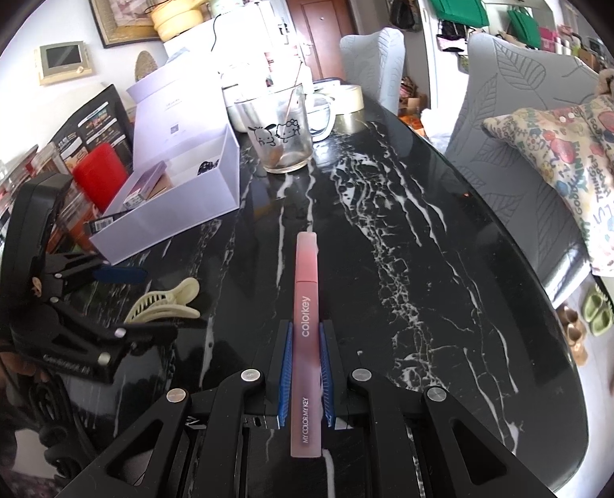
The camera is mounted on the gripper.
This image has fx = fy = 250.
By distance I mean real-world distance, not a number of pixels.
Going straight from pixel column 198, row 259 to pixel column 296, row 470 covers 209 mm.
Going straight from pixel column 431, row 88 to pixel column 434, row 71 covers 158 mm.
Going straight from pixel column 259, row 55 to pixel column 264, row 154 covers 402 mm.
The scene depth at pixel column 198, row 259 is 235 mm.
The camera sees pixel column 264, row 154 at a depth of 293 mm.
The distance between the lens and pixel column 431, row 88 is 1440 mm.
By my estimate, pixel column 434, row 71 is 1311 mm from the camera.
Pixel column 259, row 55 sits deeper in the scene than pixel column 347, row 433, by 353 mm.
